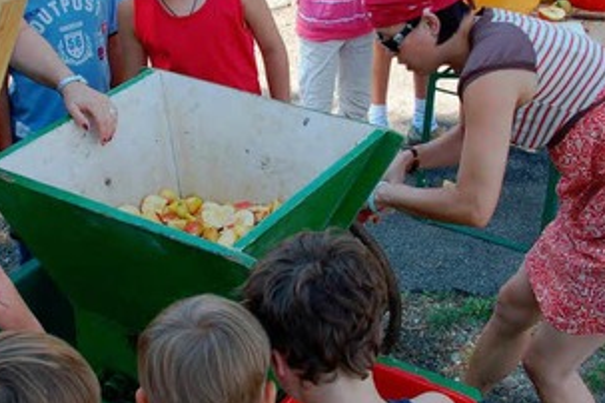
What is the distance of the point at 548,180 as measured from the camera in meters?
4.61

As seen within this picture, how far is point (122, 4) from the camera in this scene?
132 inches

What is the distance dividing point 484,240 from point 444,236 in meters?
0.17

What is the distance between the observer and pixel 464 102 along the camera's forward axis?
8.05ft

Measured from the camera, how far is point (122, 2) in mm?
3352

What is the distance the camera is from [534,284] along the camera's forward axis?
2823 mm

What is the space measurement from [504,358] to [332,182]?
1.01 metres

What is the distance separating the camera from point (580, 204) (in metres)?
2.70

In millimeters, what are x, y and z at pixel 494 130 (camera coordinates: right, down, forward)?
(445, -166, 2440)

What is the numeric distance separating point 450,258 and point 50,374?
9.52ft

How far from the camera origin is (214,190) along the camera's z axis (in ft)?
10.3

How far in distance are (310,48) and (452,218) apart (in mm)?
1813

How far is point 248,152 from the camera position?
302 centimetres

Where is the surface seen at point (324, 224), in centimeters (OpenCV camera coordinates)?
(5, 6, 261)

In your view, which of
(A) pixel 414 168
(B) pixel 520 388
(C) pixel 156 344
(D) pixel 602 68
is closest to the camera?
(C) pixel 156 344

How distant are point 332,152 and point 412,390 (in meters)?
0.65

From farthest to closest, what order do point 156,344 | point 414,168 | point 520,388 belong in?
point 520,388, point 414,168, point 156,344

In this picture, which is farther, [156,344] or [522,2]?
[522,2]

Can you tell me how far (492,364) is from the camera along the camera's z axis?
3.19m

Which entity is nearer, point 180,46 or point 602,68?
point 602,68

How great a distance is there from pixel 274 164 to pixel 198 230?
313mm

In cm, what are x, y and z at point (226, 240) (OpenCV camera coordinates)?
(-20, 10, 271)
